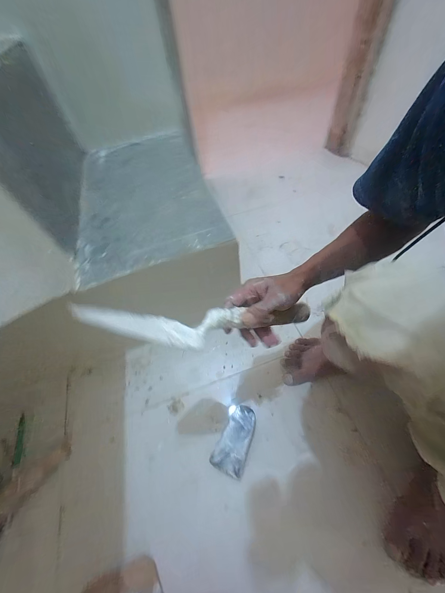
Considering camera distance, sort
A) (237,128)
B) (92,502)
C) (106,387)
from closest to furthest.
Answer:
(92,502), (106,387), (237,128)

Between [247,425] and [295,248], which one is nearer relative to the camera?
[247,425]

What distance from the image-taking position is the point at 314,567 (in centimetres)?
36.4

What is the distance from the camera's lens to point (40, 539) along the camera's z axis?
1.364 feet

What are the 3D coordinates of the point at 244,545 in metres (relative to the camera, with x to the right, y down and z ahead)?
(0.040, 0.437, 0.384)

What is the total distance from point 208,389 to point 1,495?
442 mm

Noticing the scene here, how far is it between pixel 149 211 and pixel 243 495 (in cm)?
62.8

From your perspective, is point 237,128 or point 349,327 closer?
point 349,327

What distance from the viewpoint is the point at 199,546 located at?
0.39m

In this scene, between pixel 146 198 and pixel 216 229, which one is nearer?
pixel 216 229

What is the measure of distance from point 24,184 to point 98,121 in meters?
0.72

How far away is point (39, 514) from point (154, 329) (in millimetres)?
499

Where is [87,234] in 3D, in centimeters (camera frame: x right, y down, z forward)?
(-29.6, -13.7, 51.3)

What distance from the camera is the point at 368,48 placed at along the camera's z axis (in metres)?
0.88

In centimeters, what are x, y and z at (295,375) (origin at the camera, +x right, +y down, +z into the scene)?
(17.5, 18.8, 52.1)

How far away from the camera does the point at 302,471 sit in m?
0.44

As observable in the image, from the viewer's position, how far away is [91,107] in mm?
867

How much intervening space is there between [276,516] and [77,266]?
0.61 m

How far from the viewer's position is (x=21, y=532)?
424 millimetres

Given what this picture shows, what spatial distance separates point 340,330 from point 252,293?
0.497 ft

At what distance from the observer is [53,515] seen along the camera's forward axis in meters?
0.43

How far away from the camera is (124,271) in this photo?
1.433 ft

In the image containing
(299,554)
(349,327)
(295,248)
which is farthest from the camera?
(295,248)
